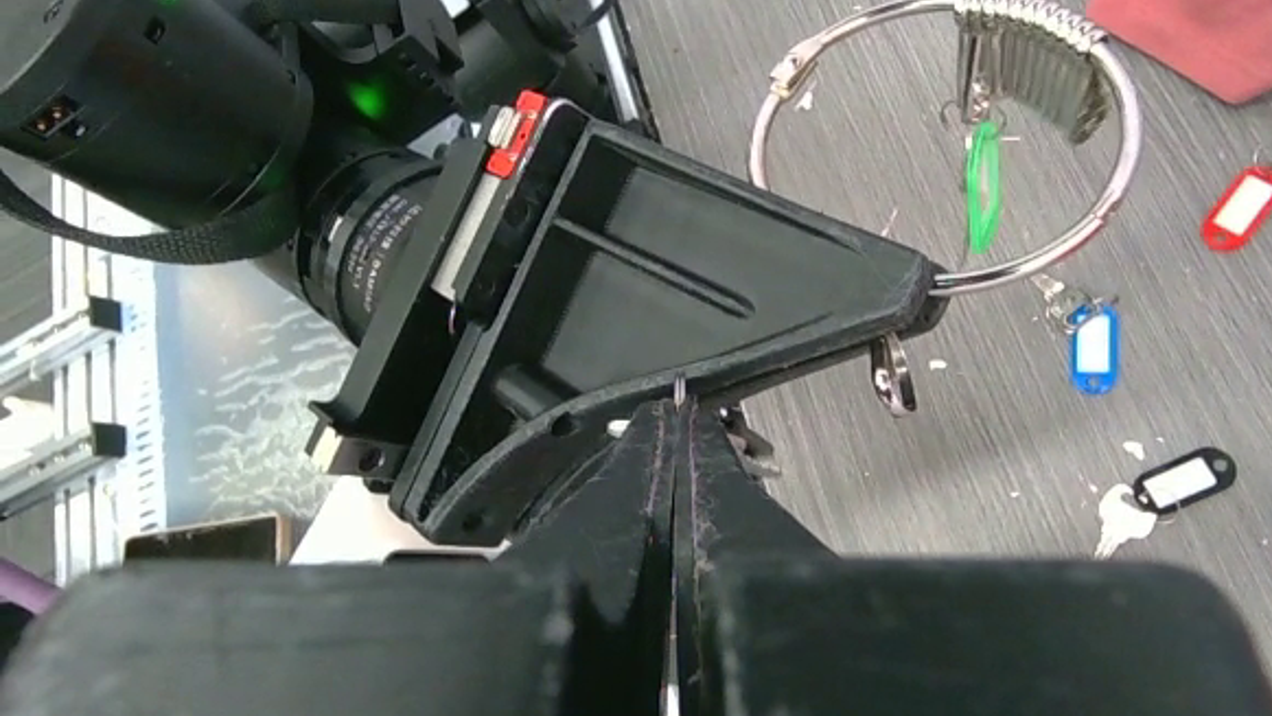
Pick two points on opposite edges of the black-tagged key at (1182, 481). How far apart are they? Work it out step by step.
Real span ≈ 4.8 cm
Endpoints: (1137, 501), (1232, 460)
Apparent span = sqrt((1232 - 1137)^2 + (501 - 460)^2) = 103 px
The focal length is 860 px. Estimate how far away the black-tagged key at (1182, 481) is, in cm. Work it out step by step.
Distance = focal length * real span / apparent span = 860 * 4.8 / 103 = 40.1 cm
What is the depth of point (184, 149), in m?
0.20
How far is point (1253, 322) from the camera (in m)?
0.42
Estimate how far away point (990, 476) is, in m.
0.45
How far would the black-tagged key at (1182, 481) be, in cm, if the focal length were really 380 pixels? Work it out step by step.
Distance = focal length * real span / apparent span = 380 * 4.8 / 103 = 17.7 cm
